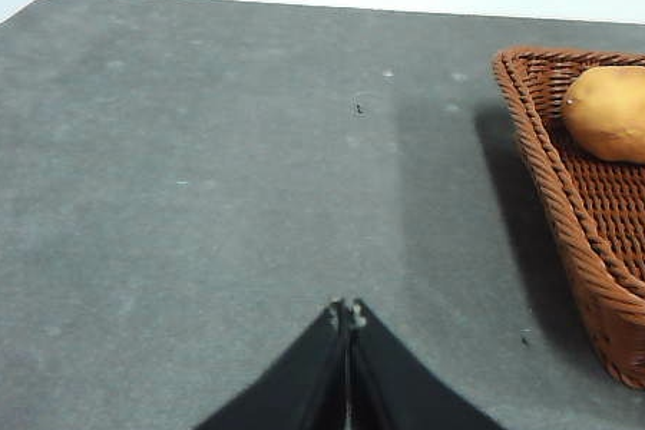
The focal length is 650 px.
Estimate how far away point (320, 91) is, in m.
0.517
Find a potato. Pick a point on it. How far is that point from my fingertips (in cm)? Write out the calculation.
Where the fingertips would meet: at (347, 321), depth ≈ 13.3 cm
Potato: at (634, 113), depth ≈ 39.6 cm
Ahead = object depth − fingertip depth = 39.6 − 13.3 = 26.3 cm
Right of the fingertips ≈ 17.4 cm
Down from the fingertips ≈ -7.3 cm
Straight-line distance = √(ahead² + right² + down²) = √(26.3² + 17.4² + (-7.3)²) = 32.4 cm
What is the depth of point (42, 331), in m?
0.281
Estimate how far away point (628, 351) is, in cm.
26.6
